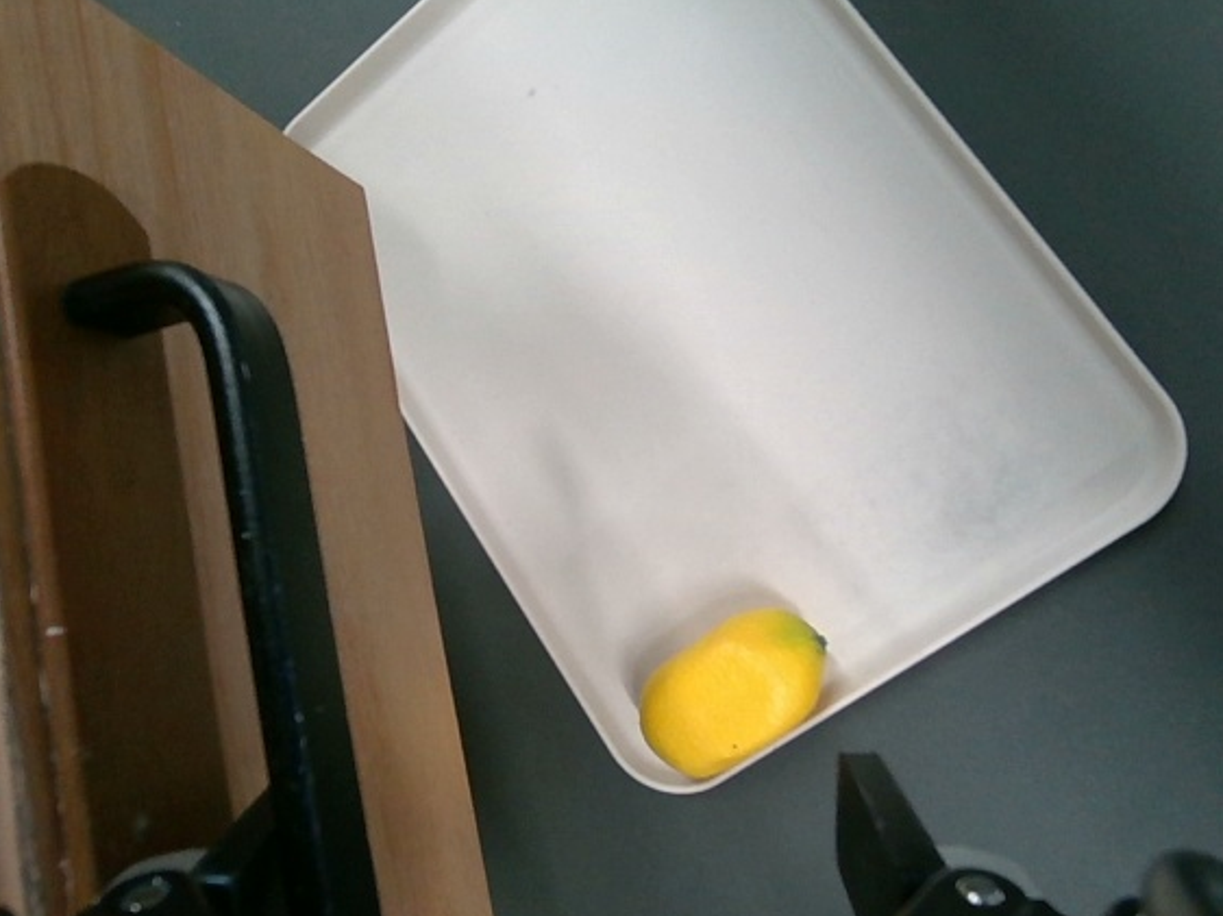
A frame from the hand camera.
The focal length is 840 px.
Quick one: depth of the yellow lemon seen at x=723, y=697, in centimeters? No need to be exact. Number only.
33

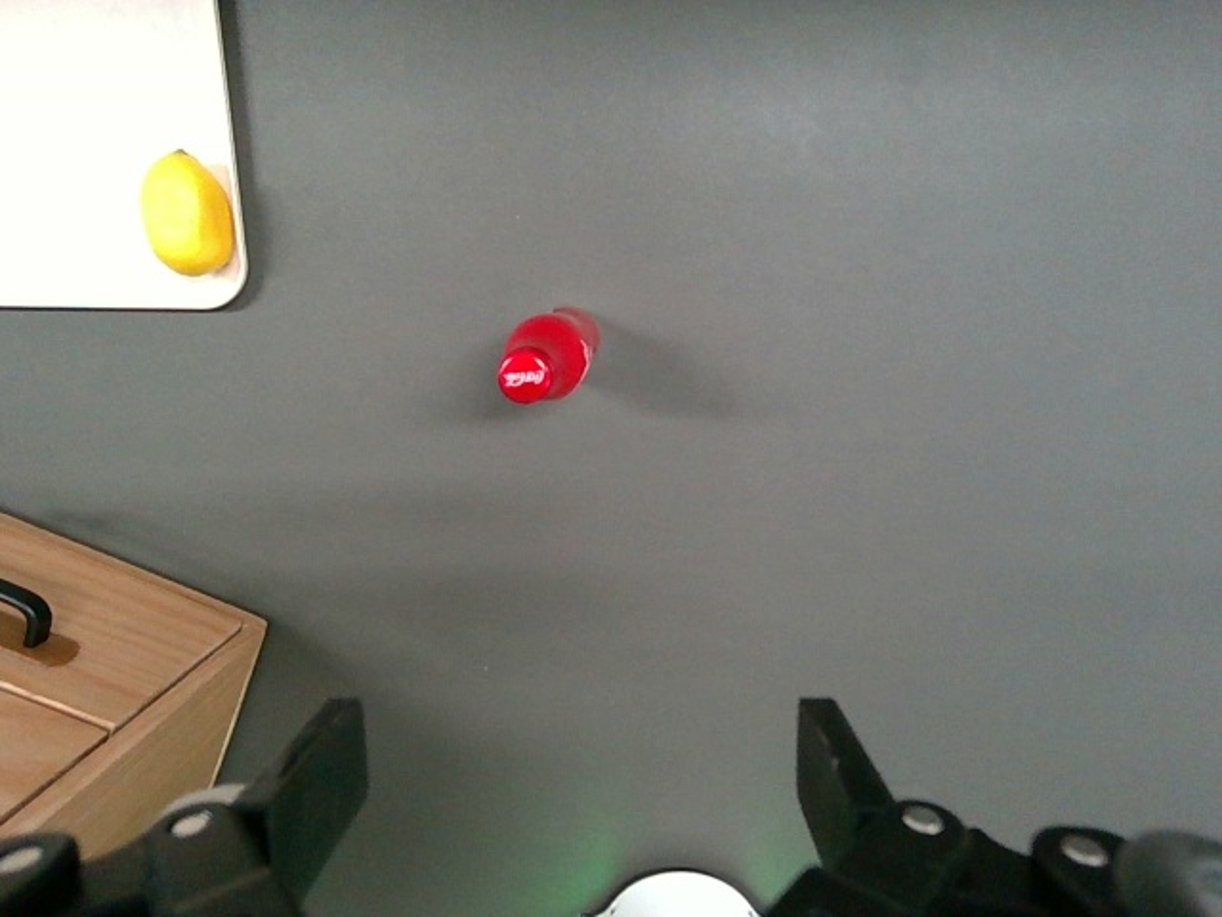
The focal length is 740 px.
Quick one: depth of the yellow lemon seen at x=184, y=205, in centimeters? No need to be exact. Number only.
50

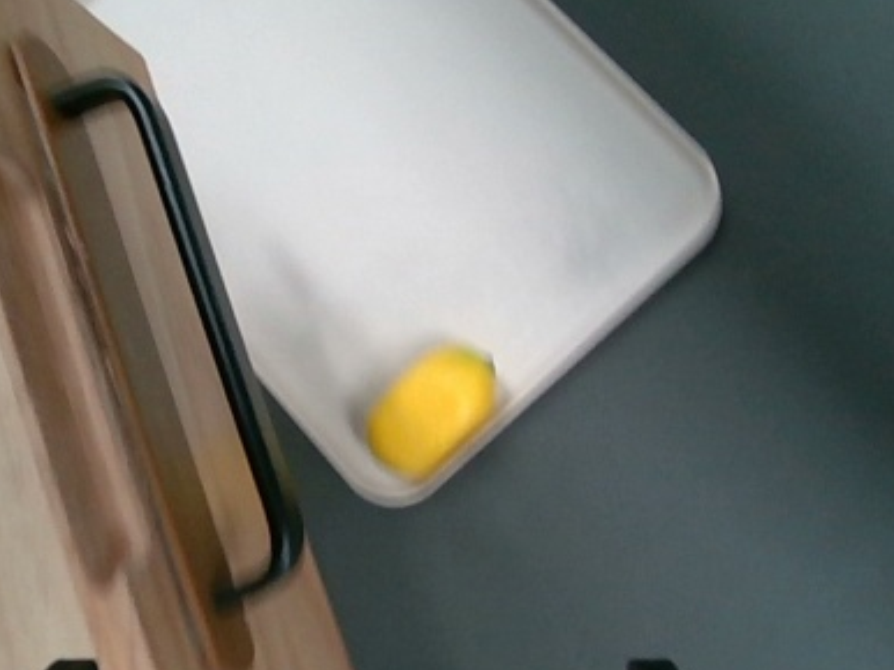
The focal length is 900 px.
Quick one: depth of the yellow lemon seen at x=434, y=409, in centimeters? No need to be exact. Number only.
47

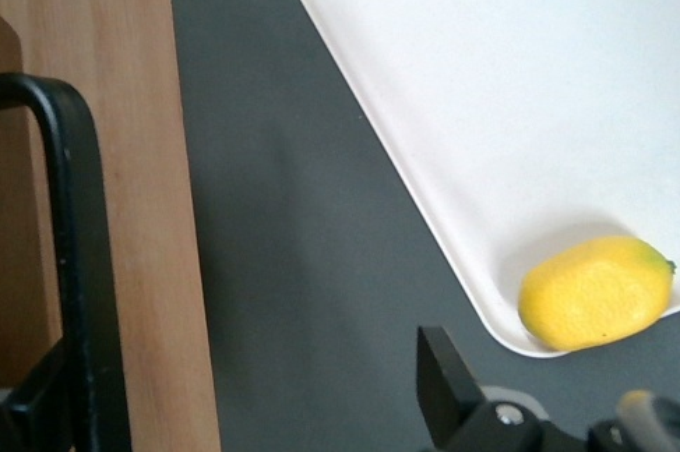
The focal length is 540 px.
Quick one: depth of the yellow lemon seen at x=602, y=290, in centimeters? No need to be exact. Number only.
29

